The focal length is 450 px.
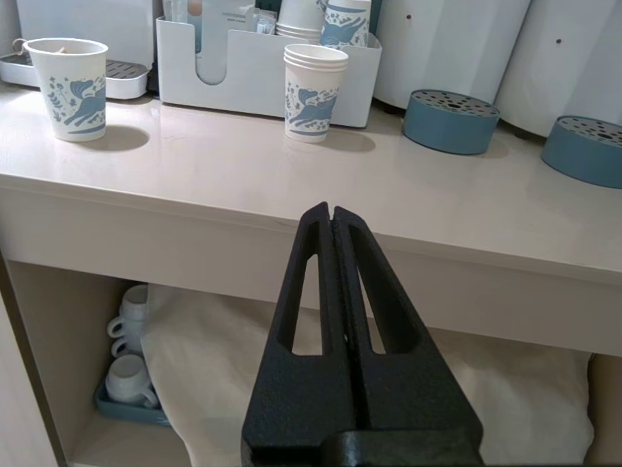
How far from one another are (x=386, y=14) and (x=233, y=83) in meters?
0.253

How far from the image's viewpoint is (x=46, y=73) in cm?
41.3

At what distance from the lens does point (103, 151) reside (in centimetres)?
44.8

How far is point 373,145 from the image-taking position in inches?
22.23

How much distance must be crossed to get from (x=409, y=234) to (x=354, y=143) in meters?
0.206

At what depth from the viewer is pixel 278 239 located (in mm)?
401

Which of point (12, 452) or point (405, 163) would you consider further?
point (12, 452)

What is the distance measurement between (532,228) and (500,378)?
1.008ft

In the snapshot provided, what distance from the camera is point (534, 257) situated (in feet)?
1.296

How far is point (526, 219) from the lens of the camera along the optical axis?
45.2 centimetres

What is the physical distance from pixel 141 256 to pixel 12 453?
1.462ft

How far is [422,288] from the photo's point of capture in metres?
0.424

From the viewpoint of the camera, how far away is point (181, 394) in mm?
669

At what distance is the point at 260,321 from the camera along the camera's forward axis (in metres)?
0.701

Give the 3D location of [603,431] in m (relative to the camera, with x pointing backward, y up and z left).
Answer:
(-0.688, -0.299, -0.442)

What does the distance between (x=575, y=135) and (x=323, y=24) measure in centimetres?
34.6

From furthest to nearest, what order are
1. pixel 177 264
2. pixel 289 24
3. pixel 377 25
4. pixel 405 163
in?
1. pixel 377 25
2. pixel 289 24
3. pixel 405 163
4. pixel 177 264

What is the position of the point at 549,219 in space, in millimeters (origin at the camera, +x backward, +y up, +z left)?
(-459, 14, -239)

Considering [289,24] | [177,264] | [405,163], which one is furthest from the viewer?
[289,24]

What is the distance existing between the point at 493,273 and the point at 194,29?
435 mm

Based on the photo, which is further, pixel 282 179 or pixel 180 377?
pixel 180 377

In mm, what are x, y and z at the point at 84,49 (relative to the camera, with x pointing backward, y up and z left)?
(-459, 192, 238)

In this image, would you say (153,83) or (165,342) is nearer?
(153,83)
